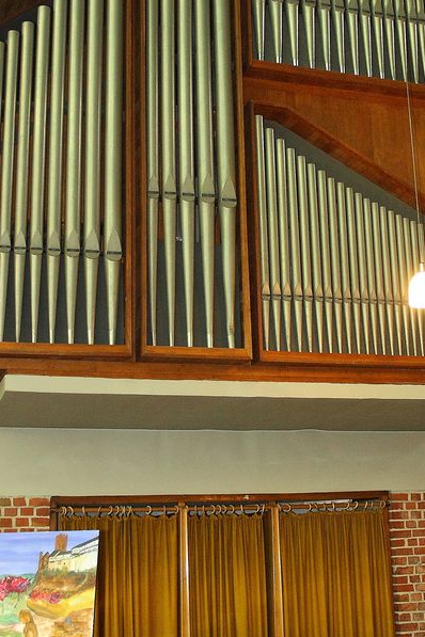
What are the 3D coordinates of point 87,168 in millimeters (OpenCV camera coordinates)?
(-775, -930, 6434)

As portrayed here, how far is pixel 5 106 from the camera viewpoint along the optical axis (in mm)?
6441

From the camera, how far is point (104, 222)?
6411mm

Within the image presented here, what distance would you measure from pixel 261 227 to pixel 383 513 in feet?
9.28

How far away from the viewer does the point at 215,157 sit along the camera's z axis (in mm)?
6784

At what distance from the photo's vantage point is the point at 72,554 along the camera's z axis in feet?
18.7

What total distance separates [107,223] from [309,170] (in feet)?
5.14

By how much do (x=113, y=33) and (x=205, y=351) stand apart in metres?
2.16

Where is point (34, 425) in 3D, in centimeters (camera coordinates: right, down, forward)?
(-120, 72, 718)

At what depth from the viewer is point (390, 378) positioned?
704 centimetres

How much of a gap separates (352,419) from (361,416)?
131 mm

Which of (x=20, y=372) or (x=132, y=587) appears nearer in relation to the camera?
(x=20, y=372)

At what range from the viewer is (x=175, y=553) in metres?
7.56

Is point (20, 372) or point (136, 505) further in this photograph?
point (136, 505)

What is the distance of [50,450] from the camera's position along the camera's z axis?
730cm

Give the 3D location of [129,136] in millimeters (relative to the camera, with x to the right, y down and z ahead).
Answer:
(-521, -1149, 6533)

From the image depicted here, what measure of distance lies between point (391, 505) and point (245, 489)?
51.0 inches

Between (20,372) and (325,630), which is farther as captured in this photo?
(325,630)

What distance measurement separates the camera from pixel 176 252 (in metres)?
6.55

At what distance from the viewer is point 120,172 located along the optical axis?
6.49 m

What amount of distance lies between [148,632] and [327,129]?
3.69 metres
